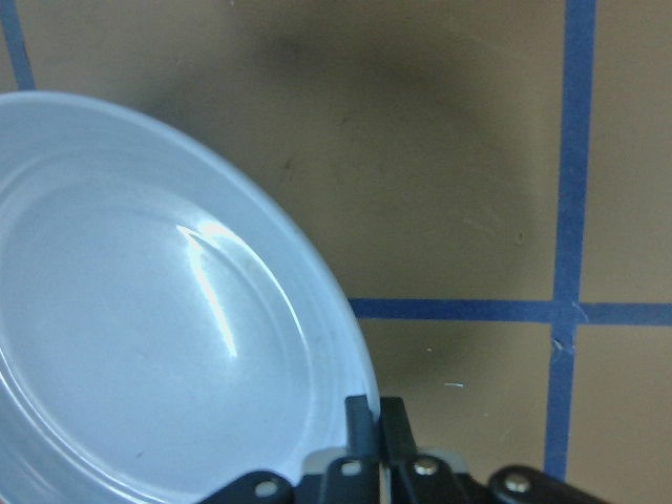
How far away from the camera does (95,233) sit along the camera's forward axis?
0.196 m

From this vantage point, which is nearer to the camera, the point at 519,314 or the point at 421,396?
the point at 519,314

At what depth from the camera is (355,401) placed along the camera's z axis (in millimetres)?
152

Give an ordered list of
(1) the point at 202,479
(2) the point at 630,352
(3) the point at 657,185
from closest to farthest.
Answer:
(3) the point at 657,185 → (2) the point at 630,352 → (1) the point at 202,479

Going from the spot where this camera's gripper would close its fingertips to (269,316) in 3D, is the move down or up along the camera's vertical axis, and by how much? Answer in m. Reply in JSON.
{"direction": "up", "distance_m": 0.032}

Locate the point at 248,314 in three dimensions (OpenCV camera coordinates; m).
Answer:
(-0.037, 0.026, 0.201)

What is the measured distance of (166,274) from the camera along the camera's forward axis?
0.202m

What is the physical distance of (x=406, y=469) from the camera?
114 millimetres

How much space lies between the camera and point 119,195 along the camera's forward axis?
0.185 metres

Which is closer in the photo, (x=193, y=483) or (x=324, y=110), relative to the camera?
(x=324, y=110)

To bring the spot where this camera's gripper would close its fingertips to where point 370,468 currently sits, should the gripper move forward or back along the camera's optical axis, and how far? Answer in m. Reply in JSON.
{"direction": "back", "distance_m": 0.046}

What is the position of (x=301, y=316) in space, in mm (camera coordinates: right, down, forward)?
(-14, 25, 191)

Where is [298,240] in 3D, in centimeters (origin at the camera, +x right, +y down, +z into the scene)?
(-1.5, -0.4, 18.1)

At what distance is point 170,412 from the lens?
0.219 m

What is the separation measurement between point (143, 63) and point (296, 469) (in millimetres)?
188

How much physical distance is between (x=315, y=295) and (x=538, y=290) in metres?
0.092

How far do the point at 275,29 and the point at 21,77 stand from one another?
0.420 ft

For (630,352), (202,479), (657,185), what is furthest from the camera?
(202,479)

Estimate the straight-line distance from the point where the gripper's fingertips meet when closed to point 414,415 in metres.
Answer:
0.078

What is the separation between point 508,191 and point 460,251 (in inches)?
1.21

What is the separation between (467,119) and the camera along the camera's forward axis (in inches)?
7.38

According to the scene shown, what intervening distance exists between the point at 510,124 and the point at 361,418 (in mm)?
121

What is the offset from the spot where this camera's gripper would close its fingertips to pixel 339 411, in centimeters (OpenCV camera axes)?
(-1.1, 0.5, 3.3)

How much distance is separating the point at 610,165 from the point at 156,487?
23.8 cm

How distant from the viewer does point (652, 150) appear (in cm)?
17.6

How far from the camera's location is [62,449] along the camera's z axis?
0.233 meters

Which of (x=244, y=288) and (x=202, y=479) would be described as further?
(x=202, y=479)
